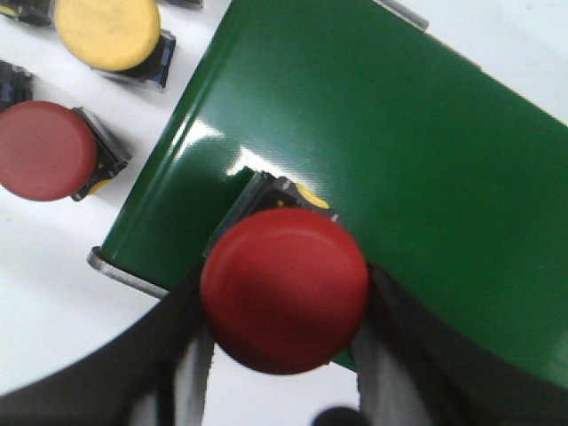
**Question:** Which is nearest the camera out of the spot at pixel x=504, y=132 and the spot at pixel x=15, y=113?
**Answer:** the spot at pixel x=15, y=113

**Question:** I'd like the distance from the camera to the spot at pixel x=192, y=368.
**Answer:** 9.4 cm

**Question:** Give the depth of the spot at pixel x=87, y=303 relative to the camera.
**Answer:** 24.3 cm

